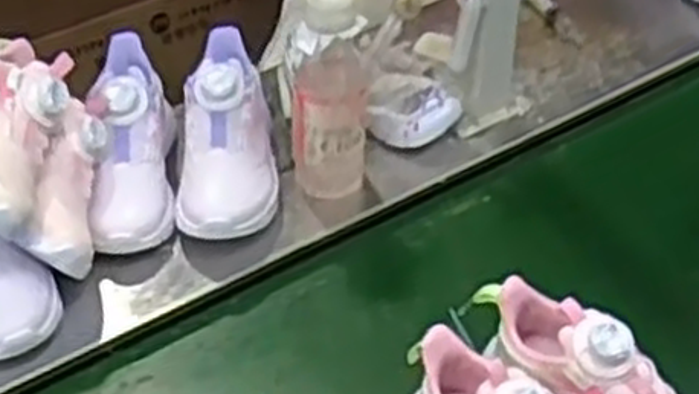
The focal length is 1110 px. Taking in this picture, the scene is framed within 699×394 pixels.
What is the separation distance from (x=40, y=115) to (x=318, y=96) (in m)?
0.233

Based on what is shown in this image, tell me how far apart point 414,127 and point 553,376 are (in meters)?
0.348

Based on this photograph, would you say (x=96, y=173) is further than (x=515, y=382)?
Yes

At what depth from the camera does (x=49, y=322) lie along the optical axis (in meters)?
0.863

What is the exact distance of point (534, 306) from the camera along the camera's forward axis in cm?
82.9

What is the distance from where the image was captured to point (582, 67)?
118.2 cm

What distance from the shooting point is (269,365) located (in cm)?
90.9

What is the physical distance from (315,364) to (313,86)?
23.8cm

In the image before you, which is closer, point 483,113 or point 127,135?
point 127,135

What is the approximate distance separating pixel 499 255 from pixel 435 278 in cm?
7.1

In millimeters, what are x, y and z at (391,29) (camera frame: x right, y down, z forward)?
(40, -160, 1067)

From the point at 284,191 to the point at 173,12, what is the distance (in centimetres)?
94.0

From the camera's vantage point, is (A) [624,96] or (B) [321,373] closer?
(B) [321,373]

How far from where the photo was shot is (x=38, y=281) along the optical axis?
87.4cm

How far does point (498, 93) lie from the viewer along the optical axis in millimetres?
1108

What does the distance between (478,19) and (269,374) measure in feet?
1.245

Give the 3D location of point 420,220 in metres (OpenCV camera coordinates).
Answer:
(0.066, 0.022, 1.040)

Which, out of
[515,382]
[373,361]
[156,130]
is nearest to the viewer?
[515,382]

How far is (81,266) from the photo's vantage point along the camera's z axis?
0.899m

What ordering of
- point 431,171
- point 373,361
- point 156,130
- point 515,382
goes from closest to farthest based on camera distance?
point 515,382
point 373,361
point 156,130
point 431,171

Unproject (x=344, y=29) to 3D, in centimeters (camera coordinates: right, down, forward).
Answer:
(-0.5, -13.7, 91.5)

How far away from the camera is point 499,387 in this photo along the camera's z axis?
0.741 metres

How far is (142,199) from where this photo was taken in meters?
0.960
